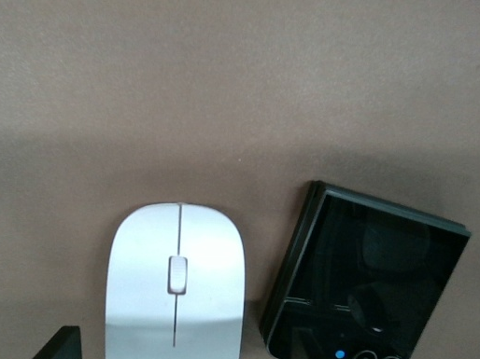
How much should the claw move across and up or down to aim at the mouse seen at (176, 271)? Answer: Left: 0.3 centimetres / up: 4.1 centimetres.
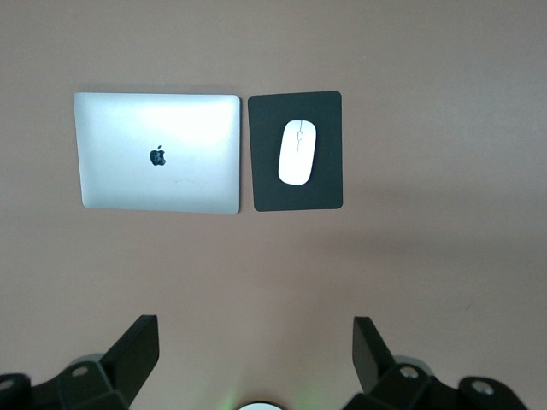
How much should the claw move across and up or down to aim at the white mouse seen at (297, 153)? Answer: Right: 4.6 centimetres / up: 12.2 centimetres.
